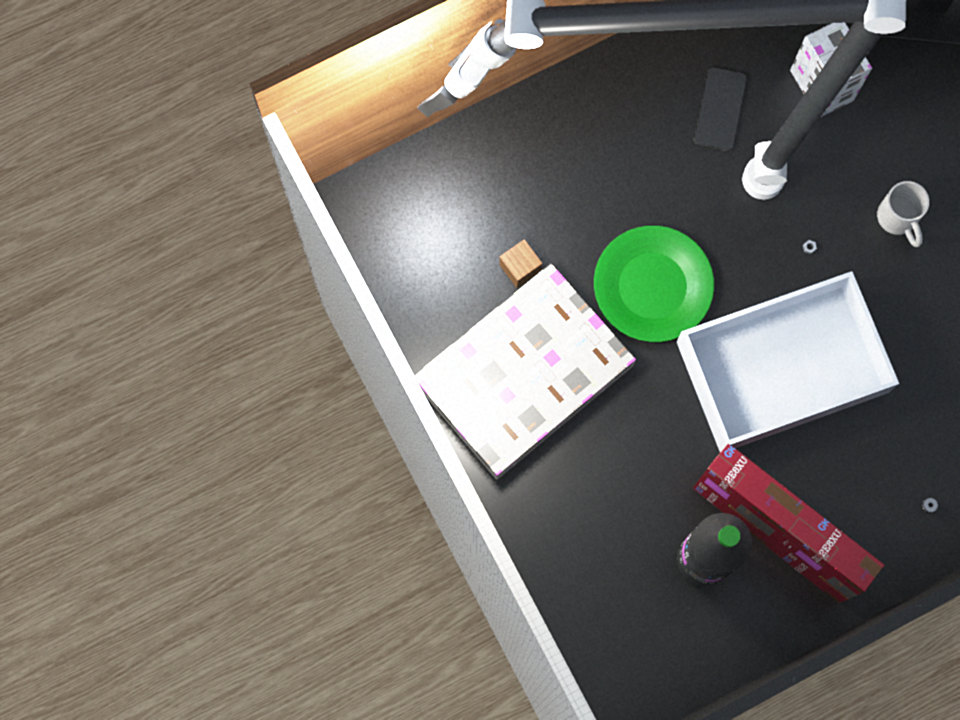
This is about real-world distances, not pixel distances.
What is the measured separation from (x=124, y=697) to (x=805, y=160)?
1739 millimetres

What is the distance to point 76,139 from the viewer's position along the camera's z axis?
13.114 feet

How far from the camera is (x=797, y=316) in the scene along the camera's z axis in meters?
3.091

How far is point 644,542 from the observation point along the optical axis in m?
3.011

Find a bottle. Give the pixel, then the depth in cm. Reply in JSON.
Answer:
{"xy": [714, 549], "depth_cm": 273.8}

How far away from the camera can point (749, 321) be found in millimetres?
3088

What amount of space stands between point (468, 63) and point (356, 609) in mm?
1466

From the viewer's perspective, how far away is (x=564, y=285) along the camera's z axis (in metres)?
3.050

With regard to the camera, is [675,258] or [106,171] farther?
[106,171]

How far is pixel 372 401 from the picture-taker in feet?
12.710

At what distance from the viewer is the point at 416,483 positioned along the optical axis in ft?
12.493

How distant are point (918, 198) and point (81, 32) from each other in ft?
6.314

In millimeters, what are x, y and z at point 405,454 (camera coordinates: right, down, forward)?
(-147, 187, 3647)

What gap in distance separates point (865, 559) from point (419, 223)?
929mm

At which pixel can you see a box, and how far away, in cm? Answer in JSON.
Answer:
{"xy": [524, 371], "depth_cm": 301.8}

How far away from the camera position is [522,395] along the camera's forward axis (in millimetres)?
3010

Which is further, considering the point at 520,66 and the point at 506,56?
the point at 520,66

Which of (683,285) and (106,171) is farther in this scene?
(106,171)

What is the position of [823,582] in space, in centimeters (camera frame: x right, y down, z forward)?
(54.7, 35.4, 293.8)
